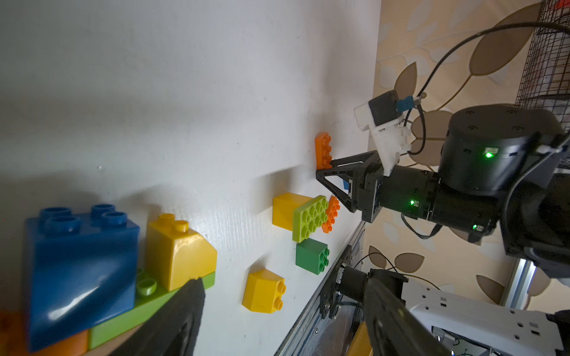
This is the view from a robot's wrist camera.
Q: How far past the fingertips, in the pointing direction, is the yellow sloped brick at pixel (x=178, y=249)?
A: 1.9 centimeters.
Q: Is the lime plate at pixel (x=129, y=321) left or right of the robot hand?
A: Left.
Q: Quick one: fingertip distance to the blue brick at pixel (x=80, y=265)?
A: 8.3 centimeters.
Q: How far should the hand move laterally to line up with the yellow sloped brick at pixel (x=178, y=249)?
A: 5.9 centimeters left.
